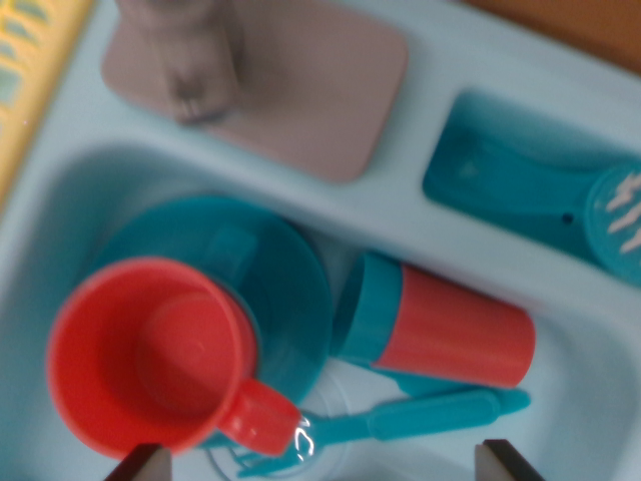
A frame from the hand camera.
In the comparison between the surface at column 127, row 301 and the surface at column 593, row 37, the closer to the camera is the surface at column 127, row 301.
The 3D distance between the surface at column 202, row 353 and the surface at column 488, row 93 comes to 13.0 centimeters.
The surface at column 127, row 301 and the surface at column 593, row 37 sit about 24.8 centimeters from each other.
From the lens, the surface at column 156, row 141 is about 19.1 centimeters away.
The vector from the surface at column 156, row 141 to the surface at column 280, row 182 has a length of 4.0 centimeters.
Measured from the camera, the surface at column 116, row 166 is 21.3 centimeters away.
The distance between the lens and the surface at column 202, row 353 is 21.5 centimeters.
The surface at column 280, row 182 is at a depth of 19.1 centimeters.
